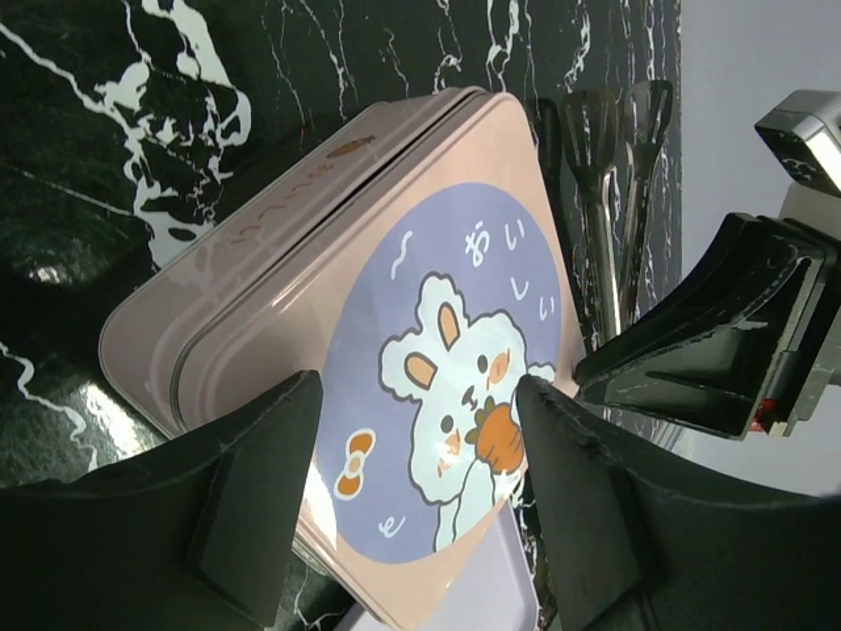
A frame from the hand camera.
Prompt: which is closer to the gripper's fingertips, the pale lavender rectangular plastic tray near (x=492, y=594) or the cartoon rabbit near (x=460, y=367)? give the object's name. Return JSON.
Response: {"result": "cartoon rabbit"}

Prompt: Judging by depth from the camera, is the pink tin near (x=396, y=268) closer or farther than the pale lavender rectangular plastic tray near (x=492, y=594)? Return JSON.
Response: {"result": "closer"}

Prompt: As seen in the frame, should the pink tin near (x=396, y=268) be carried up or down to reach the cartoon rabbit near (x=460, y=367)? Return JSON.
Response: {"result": "down"}

